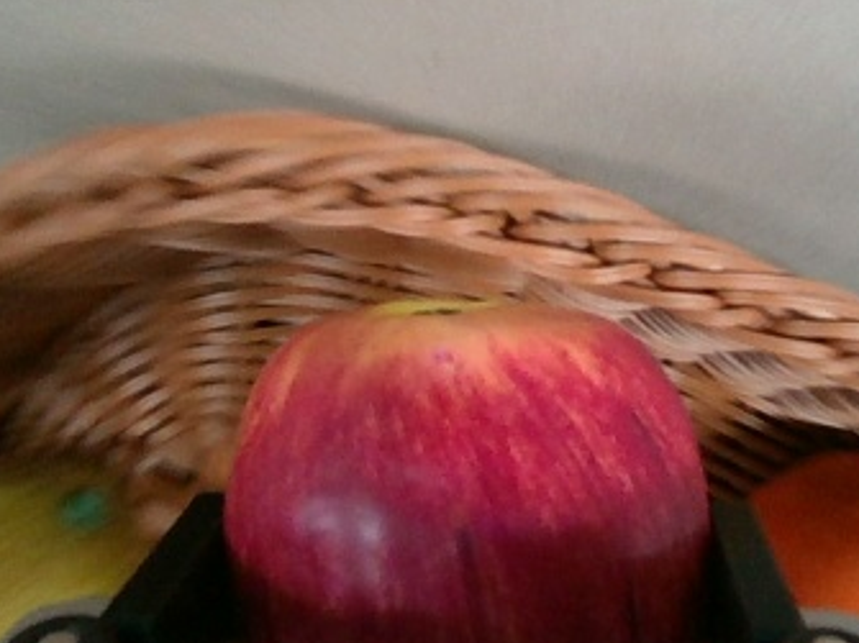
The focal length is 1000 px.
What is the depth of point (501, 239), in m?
0.17
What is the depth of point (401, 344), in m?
0.13
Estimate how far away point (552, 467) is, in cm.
12.3
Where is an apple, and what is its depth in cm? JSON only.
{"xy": [467, 544], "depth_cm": 11.7}
